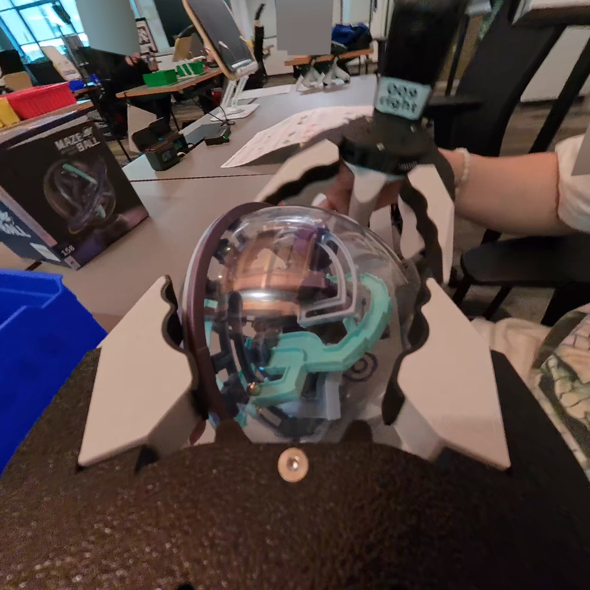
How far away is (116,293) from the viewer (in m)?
0.351

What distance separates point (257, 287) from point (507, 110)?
0.988 m

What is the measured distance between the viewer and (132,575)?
0.123ft

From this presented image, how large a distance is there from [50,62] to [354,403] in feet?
21.836

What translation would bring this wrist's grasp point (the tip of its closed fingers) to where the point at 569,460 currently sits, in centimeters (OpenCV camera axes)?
(6.0, 5.1, -9.8)

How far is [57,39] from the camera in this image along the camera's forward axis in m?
4.676

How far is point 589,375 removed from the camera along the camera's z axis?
0.198m

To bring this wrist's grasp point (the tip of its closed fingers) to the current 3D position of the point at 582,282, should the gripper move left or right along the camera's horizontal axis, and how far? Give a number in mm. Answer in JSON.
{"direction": "right", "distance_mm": 352}

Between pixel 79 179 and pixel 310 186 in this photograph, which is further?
pixel 79 179

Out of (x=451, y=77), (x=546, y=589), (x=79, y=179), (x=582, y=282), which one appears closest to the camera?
(x=546, y=589)

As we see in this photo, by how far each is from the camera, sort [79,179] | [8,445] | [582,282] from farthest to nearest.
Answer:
1. [79,179]
2. [582,282]
3. [8,445]

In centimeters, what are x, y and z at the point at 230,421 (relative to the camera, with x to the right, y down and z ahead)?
(-1.6, 3.1, 6.1)

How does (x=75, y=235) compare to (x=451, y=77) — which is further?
(x=451, y=77)

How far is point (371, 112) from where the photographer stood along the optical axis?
0.655 m

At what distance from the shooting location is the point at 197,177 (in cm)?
62.1

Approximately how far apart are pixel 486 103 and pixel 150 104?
3.319m

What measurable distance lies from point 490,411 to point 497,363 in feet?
0.068

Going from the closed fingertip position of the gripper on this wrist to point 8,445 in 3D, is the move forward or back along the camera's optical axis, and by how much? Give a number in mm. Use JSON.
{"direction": "forward", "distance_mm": 43}

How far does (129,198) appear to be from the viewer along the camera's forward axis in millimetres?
457

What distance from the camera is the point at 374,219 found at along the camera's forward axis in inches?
14.94

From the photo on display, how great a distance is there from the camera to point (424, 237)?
0.181 metres

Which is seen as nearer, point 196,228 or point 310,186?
point 310,186

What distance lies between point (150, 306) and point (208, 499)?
0.255ft

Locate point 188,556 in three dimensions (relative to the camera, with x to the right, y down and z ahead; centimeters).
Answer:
(-1.7, 4.1, 3.9)

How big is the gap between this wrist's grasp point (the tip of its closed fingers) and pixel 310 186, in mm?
104

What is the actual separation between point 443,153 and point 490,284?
182 millimetres

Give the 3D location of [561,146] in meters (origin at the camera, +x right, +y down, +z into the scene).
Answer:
(0.317, -0.177, 0.294)
